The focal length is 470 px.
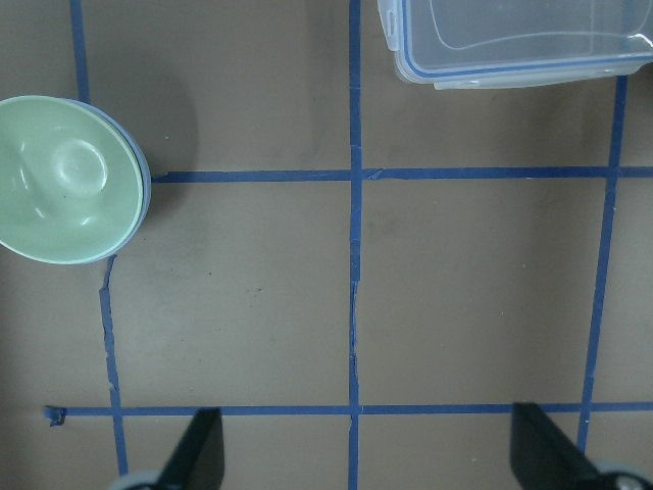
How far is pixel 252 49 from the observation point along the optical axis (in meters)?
0.420

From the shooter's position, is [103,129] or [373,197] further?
[373,197]

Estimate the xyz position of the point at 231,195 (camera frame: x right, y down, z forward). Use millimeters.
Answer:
(-92, -47, 447)

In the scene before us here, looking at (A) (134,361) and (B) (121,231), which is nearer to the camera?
(B) (121,231)

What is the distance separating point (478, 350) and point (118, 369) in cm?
36.5

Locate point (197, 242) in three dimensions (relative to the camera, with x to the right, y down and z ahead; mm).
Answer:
(-126, -2, 457)

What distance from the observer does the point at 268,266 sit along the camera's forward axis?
1.514ft

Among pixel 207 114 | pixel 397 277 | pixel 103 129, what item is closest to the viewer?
pixel 103 129

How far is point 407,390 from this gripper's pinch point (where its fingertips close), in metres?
0.347

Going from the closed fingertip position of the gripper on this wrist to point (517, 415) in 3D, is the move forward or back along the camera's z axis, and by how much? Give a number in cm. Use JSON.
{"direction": "back", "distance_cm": 2.0}

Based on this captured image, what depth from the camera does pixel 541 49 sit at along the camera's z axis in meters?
0.346

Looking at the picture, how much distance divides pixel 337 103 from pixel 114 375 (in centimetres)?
35.1

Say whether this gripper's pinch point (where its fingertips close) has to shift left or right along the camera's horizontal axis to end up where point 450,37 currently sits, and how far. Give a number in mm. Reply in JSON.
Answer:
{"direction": "right", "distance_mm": 77}

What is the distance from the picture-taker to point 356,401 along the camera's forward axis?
1.609 feet

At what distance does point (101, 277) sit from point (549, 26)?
0.475 meters

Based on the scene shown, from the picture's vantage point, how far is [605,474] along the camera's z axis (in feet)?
0.356

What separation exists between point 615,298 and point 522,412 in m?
0.399

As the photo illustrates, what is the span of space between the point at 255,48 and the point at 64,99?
0.531 ft

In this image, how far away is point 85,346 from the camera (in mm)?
480

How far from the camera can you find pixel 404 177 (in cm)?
44.2

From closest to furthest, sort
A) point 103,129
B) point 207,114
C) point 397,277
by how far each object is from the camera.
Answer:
point 103,129
point 207,114
point 397,277

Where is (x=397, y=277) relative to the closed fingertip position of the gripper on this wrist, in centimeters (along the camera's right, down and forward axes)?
(5.5, -2.6, 30.2)

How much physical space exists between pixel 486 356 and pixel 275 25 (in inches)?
14.70

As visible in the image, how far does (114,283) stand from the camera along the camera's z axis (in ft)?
1.531

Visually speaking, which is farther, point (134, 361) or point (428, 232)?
point (134, 361)

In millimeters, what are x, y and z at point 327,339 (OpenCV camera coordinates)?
(-2, 95, 477)

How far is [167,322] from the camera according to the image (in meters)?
0.474
